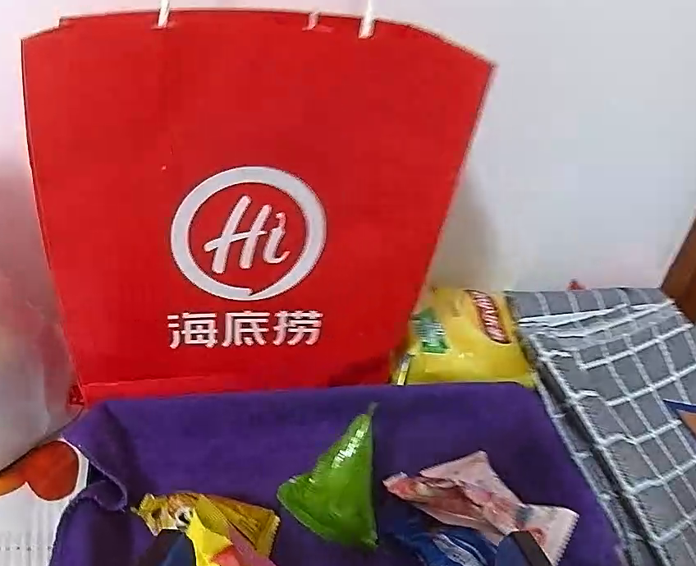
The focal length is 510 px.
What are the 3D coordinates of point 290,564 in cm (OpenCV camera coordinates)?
(-3.4, 16.4, 26.2)

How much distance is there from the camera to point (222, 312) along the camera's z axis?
11.61 inches

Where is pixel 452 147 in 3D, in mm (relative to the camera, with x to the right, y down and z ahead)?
(55, -75, 262)

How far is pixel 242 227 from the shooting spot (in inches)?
10.45

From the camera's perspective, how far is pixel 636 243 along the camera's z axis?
1.807 feet

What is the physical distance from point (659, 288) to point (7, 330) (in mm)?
733

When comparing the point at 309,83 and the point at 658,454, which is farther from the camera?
the point at 658,454

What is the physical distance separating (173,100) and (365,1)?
0.185 m

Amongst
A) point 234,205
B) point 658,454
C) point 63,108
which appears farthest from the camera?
point 658,454

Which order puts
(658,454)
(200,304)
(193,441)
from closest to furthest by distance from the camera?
(200,304), (193,441), (658,454)

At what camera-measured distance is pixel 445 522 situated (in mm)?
289

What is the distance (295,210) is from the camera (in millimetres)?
268

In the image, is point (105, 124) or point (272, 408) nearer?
point (105, 124)

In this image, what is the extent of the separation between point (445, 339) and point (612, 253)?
0.294 m

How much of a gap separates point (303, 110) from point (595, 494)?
0.309 m

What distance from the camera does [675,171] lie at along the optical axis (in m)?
0.499

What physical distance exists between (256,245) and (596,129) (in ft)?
1.187

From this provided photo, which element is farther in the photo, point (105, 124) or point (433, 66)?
point (433, 66)

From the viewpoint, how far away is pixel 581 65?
39.5cm

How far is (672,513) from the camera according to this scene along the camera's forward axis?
29.9 cm

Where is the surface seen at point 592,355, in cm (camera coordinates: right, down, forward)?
(23.0, 5.8, 43.2)

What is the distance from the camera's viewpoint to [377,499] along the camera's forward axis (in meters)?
0.307

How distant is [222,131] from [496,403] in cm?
28.3
